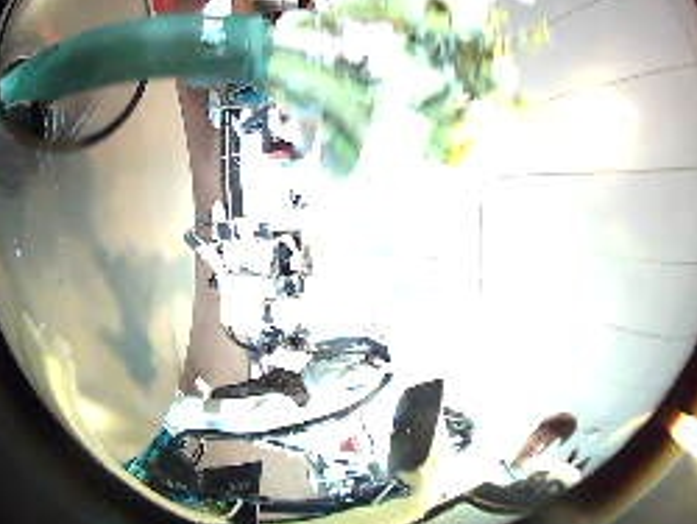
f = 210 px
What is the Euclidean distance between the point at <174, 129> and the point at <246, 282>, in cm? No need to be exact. 50
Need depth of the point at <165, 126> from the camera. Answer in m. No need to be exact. 0.36
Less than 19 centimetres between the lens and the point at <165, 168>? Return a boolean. False
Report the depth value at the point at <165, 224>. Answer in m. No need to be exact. 0.43
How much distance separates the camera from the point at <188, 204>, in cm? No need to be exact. 54
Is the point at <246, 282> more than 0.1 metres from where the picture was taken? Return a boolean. True
